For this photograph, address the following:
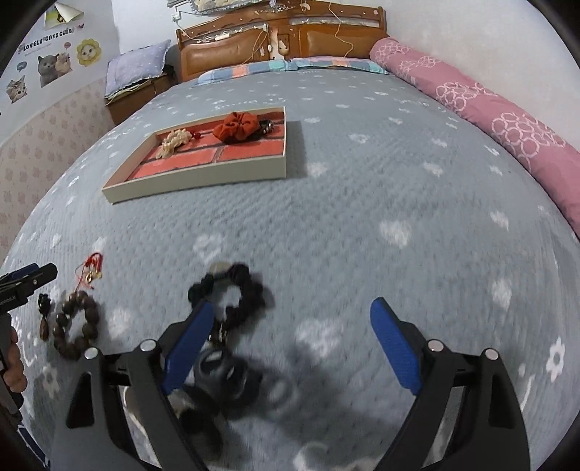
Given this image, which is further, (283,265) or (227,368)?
(283,265)

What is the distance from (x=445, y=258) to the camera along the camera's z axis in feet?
0.613

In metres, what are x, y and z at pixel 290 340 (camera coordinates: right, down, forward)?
(0.000, 0.077, 0.156)

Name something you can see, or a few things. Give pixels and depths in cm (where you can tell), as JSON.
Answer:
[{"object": "striped pillow", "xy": [293, 65], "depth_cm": 112.6}, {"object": "black scrunchie", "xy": [232, 294], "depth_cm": 19.0}, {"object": "wooden headboard", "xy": [283, 40]}, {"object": "cushion", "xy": [136, 73]}]

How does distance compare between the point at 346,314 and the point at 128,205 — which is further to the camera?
the point at 128,205

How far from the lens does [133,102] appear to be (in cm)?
129.7

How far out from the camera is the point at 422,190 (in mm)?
259

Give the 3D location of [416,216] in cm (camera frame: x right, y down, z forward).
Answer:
(14.6, -2.5, 23.0)

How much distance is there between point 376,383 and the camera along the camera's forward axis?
124 mm

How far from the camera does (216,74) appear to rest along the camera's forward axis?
113.4 centimetres

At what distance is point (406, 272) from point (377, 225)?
2.46 inches

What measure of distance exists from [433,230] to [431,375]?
0.204 meters

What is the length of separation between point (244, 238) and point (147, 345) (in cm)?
17.1

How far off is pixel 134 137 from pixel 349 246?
0.759m

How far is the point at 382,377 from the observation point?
0.126m

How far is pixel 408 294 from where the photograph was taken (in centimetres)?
16.8

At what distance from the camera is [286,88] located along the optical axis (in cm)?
73.3

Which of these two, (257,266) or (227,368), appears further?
(257,266)
